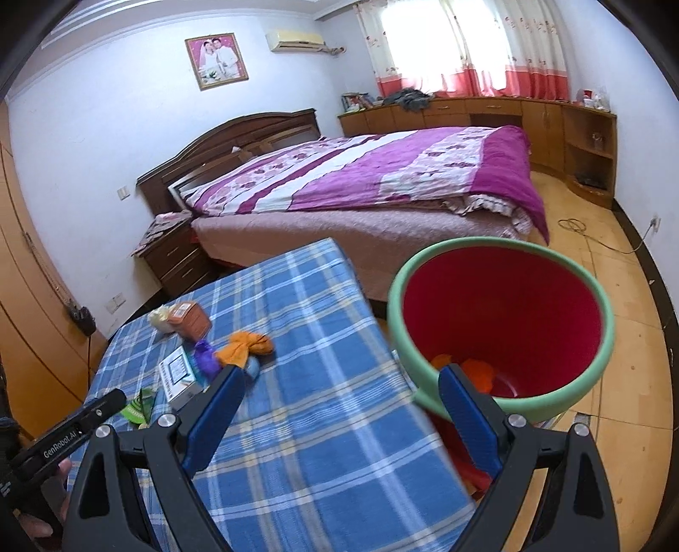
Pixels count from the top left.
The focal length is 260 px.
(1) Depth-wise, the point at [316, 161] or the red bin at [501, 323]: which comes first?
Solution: The red bin at [501, 323].
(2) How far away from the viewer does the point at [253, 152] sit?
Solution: Around 206 cm.
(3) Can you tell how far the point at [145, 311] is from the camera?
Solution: Around 166 cm.
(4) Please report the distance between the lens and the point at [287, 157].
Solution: Around 198 cm.
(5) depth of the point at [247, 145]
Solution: Around 202 cm.
